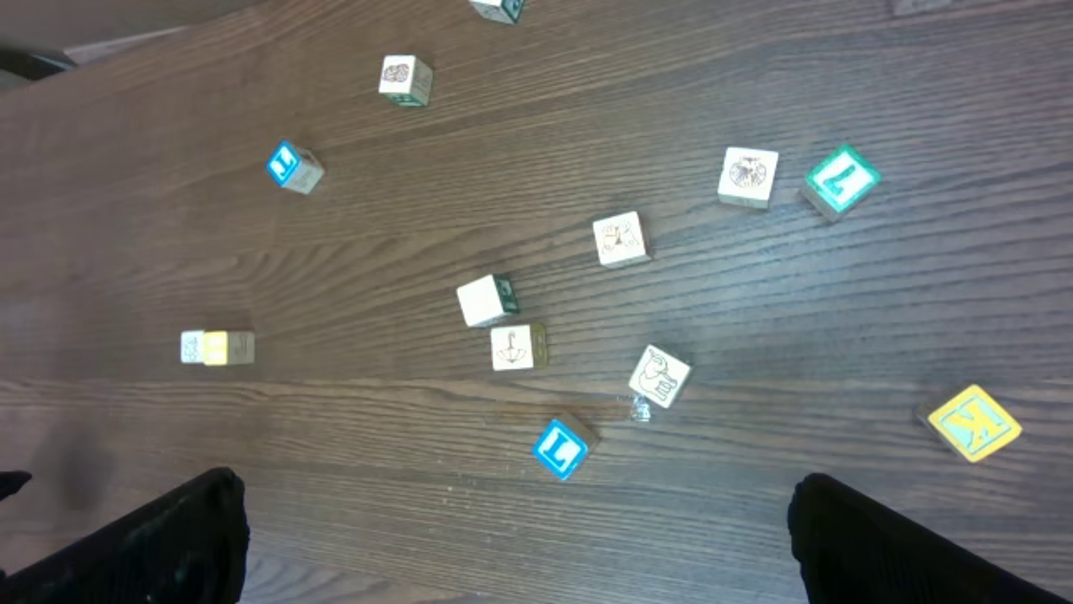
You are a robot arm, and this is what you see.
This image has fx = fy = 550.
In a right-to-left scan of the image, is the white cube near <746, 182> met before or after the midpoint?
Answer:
before
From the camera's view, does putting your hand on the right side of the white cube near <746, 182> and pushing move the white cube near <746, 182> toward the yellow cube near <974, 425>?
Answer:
no
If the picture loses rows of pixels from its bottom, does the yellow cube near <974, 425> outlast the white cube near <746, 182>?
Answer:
no
